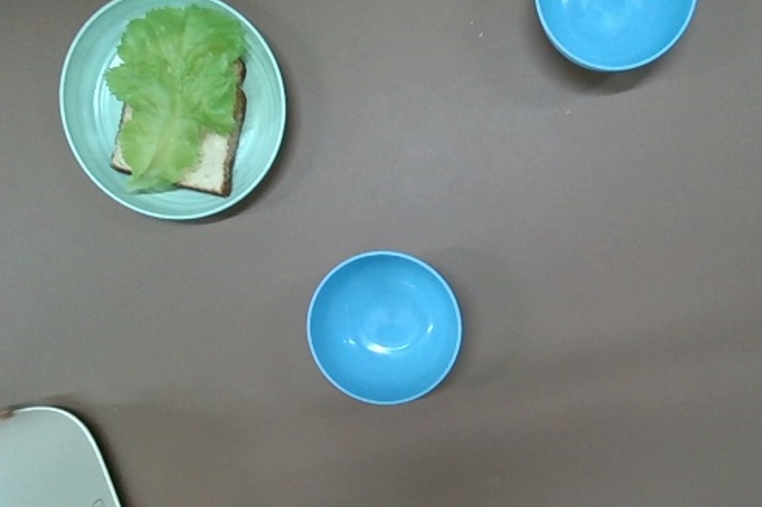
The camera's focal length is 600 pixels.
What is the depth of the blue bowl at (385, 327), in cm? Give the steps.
True size: about 13.7 cm
Edge pixels: (308, 327), (461, 327)
Size in the image = 461 - 308 = 153 px
Depth = focal length * true size / size in the image = 600 * 13.7 / 153 = 53.7 cm
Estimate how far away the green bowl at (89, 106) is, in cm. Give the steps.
True size: about 20.5 cm
Edge pixels: (61, 103), (286, 103)
Size in the image = 286 - 61 = 225 px
Depth = focal length * true size / size in the image = 600 * 20.5 / 225 = 54.7 cm
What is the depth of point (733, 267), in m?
0.571
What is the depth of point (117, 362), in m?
0.588
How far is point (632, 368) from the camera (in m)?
0.583
